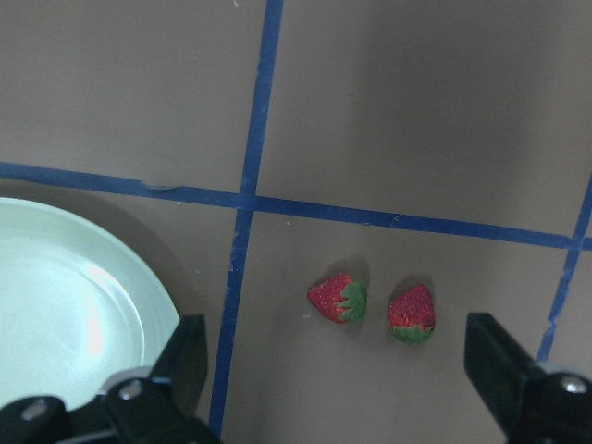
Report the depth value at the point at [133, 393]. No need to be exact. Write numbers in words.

ten centimetres

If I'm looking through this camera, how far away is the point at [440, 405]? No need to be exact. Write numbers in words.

thirty-three centimetres

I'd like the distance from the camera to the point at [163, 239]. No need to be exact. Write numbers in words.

twenty-seven centimetres

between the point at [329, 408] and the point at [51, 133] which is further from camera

the point at [329, 408]

